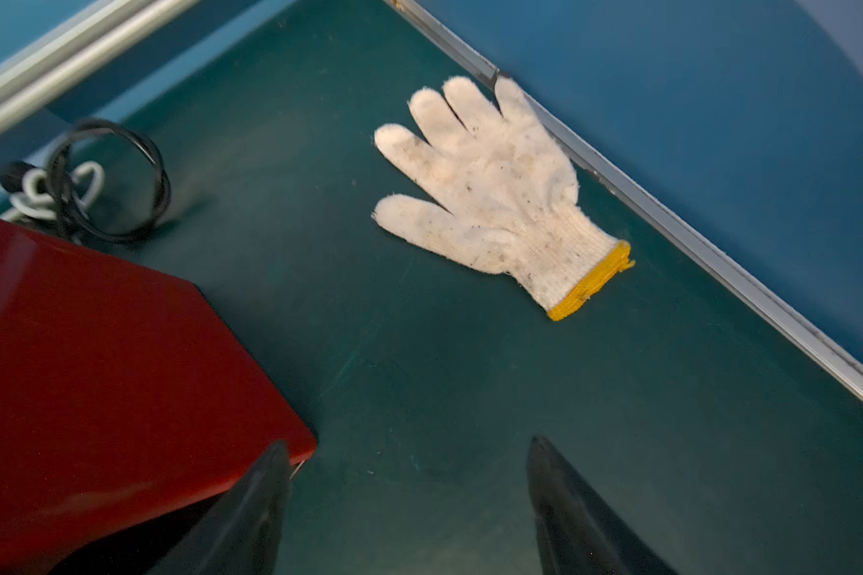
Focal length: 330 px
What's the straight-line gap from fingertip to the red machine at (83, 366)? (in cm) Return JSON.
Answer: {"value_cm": 14.3}
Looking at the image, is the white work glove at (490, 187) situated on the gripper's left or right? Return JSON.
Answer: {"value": "right"}
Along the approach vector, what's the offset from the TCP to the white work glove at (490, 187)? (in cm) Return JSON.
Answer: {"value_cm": 21.3}
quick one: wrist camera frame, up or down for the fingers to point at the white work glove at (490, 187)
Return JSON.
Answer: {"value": "up"}
